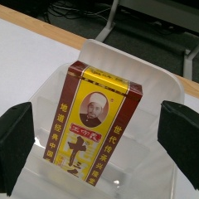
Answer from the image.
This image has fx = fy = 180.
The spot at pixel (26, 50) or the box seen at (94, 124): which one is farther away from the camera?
the spot at pixel (26, 50)
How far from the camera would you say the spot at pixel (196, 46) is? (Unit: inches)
61.5 inches
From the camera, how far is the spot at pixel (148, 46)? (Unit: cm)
166.0 centimetres
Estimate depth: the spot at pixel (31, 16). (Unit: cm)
145.9 centimetres
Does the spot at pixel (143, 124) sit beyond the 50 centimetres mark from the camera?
nope
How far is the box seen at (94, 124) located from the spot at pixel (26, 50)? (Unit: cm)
23.6 centimetres
